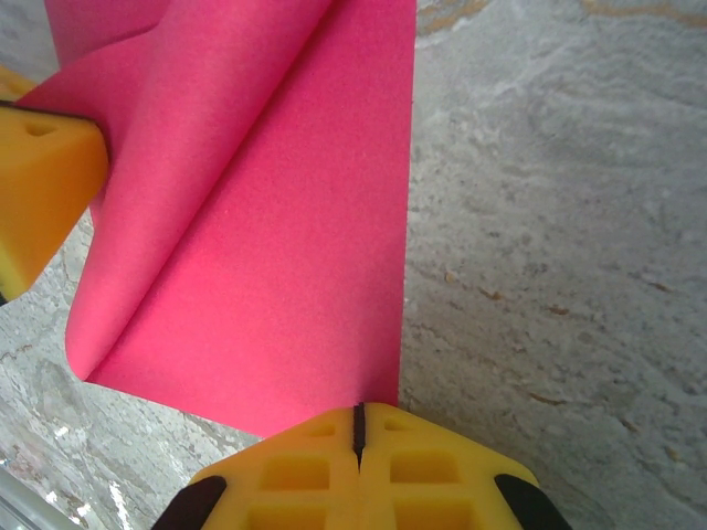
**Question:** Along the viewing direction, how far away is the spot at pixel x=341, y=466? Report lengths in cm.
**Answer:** 6.6

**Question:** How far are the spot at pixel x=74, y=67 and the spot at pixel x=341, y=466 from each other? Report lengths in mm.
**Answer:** 100

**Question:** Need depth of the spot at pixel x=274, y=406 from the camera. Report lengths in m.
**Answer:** 0.106

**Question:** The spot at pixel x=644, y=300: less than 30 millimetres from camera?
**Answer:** No.

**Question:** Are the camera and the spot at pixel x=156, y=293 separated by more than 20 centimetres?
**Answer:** No.

